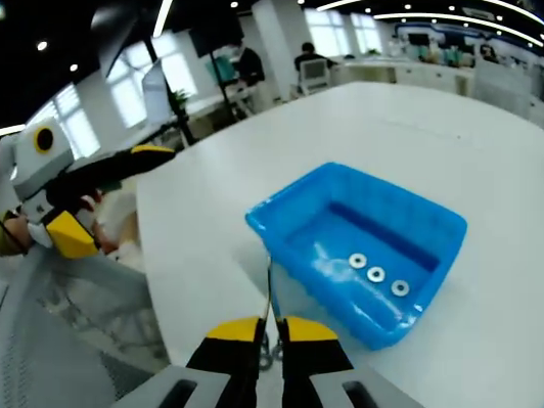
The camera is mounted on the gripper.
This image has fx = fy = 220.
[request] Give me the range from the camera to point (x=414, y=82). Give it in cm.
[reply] 179.3 cm.
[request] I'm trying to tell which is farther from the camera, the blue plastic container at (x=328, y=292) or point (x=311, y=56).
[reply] Point (x=311, y=56).
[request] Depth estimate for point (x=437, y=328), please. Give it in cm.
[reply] 11.3 cm.
